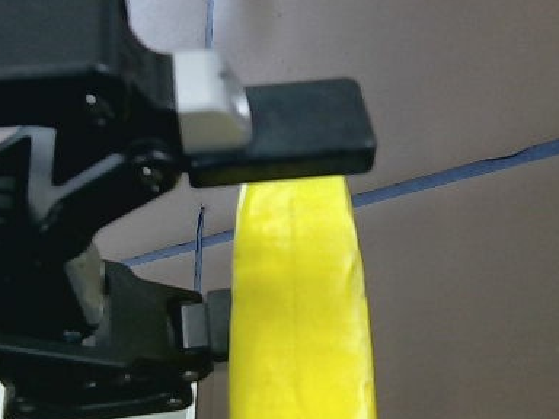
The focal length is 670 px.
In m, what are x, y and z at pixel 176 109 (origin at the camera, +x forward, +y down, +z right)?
(0.141, -0.021, -0.021)

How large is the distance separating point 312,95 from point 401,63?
38.0cm

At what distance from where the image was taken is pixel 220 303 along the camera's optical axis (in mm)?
243

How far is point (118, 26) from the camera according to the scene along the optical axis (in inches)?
5.36

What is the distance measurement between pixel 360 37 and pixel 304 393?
17.83 inches

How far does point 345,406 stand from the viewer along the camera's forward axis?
5.66 inches

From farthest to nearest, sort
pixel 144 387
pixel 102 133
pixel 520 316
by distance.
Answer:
pixel 520 316 > pixel 144 387 > pixel 102 133

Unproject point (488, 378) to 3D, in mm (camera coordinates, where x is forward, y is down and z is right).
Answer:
(411, 104, 127)

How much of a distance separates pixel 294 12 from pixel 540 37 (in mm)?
242

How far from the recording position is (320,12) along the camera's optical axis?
23.56 inches

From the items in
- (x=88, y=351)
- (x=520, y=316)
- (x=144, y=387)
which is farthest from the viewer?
(x=520, y=316)

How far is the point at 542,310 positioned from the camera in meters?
0.399

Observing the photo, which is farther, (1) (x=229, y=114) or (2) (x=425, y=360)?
(2) (x=425, y=360)

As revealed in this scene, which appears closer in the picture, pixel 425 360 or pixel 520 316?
pixel 520 316

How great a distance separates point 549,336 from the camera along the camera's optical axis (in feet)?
1.289

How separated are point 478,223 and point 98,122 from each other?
34.8cm

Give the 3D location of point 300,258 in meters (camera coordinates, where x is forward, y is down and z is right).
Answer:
(0.165, 0.012, 0.005)

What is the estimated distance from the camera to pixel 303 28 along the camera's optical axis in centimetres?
60.8

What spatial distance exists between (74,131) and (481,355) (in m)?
0.342

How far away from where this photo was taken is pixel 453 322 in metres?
0.436

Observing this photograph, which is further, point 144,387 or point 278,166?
point 144,387

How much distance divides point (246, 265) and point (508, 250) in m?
0.297

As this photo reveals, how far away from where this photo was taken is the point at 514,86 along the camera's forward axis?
451 mm
